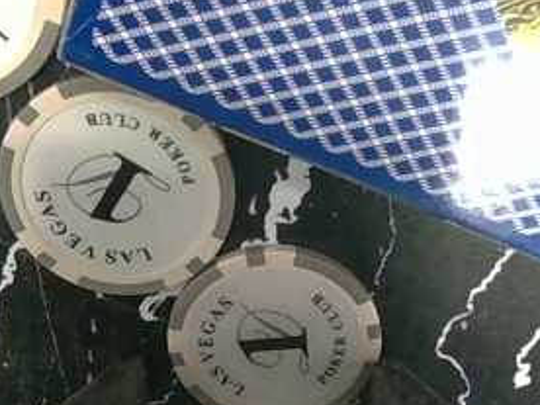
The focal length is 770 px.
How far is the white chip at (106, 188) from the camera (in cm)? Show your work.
Real size ~ 3.9 cm
Opposite edges: (2, 149), (225, 234)
Size in the image = sqrt((225 - 2)**2 + (234 - 149)**2) = 239 px
Distance from the camera = focal length * real size / size in the image = 770 * 3.9 / 239 = 12.6 cm
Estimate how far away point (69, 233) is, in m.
0.134
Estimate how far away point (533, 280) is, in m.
0.140
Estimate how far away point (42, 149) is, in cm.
12.6
